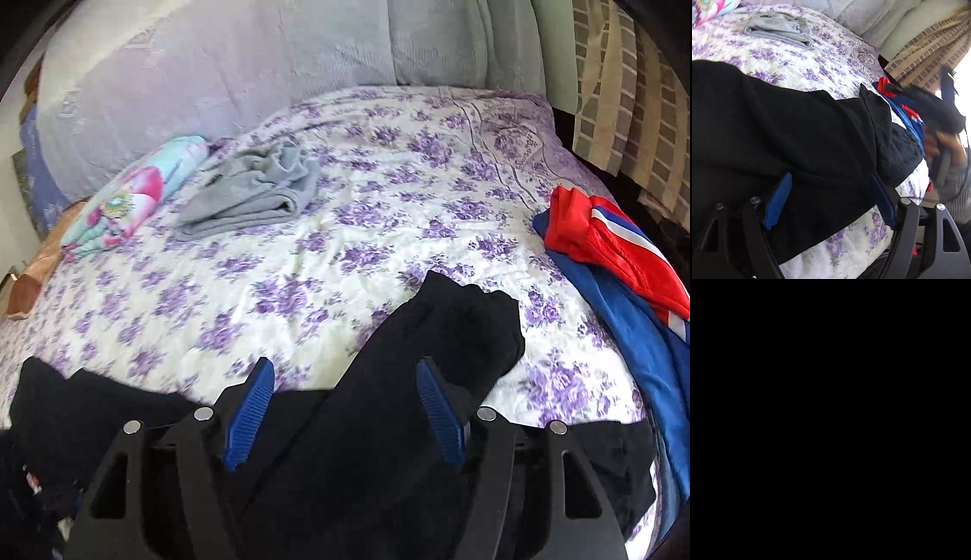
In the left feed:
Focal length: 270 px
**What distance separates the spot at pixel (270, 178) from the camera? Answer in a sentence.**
That's 36.7 cm.

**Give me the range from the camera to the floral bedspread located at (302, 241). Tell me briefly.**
Roughly 32.7 cm from the viewpoint.

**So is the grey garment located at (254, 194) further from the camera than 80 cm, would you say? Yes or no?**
No

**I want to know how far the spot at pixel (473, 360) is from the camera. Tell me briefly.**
16.3 cm, roughly.

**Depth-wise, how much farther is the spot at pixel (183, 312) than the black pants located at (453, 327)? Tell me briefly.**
About 7.2 cm further away.

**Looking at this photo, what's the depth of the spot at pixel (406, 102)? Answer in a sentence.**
The camera is 48.5 cm from the spot at pixel (406, 102).

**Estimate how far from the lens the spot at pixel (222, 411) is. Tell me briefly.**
About 7.6 cm from the camera.

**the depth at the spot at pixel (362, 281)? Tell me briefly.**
Looks like 26.4 cm.

